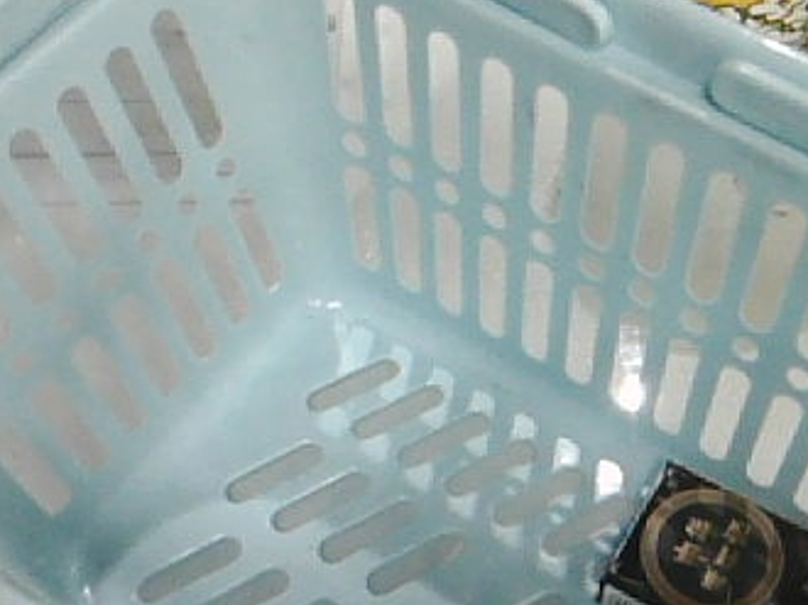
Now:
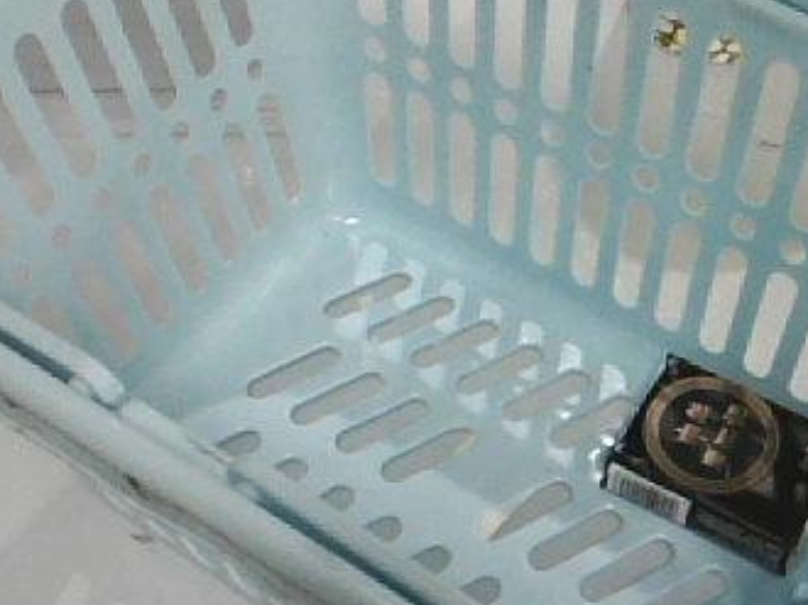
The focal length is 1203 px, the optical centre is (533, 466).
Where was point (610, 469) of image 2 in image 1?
[606, 588]
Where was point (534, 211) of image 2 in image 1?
[526, 309]
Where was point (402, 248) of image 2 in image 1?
[389, 334]
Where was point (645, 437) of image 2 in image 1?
[641, 556]
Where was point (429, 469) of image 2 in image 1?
[416, 579]
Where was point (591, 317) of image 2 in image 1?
[587, 412]
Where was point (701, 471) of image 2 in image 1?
[700, 595]
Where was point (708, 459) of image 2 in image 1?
[708, 581]
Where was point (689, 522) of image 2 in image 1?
out of view
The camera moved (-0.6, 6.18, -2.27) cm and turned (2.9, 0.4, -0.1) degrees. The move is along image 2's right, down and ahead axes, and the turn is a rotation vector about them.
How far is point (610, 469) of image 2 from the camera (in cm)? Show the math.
In image 1: (606, 588)
Lens distortion: small
With the camera's turn undone = (606, 588) rotated by (-2.9, -0.4, 0.1) degrees = (598, 650)
Shift in y = 650 - 469 = 181 px
Pixels from centre = 650 - 466 = 184 px
Depth = (focal length * move down - pixels from centre * move ahead) / shift = (1203 * 6.18 - 184 * (-2.27)) / 181 = (7434.54 - (-417.68)) / 181 = 7852.22 / 181 = 43.4 cm
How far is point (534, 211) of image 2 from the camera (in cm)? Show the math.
In image 1: (526, 309)
Lens distortion: small
With the camera's turn undone = (526, 309) rotated by (-2.9, -0.4, 0.1) degrees = (518, 371)
Shift in y = 371 - 211 = 160 px
Pixels from centre = 371 - 466 = -95 px
Depth = (focal length * move down - pixels from centre * move ahead) / shift = (1203 * 6.18 - (-95) * (-2.27)) / 160 = (7434.54 - 215.65) / 160 = 7218.89 / 160 = 45.1 cm
